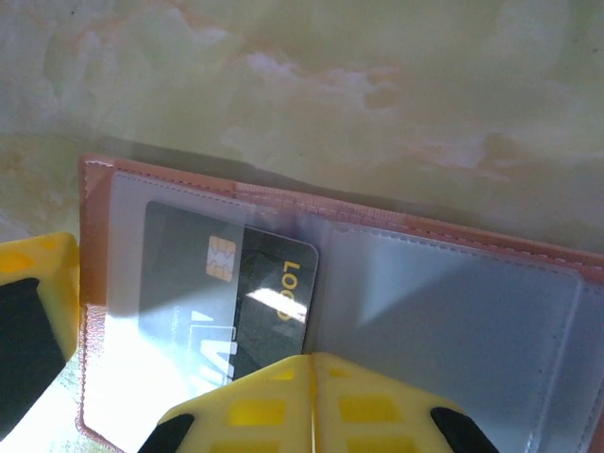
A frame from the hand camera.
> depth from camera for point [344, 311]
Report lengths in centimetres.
It's roughly 9.5 centimetres from the lens.
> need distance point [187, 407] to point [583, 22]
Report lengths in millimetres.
About 104 millimetres.
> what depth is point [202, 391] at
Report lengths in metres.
The camera is 0.116 metres from point [202, 391].
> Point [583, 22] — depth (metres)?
About 0.069 metres.
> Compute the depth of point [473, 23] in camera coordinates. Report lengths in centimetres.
It's about 7.6 centimetres away.
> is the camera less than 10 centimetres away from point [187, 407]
yes
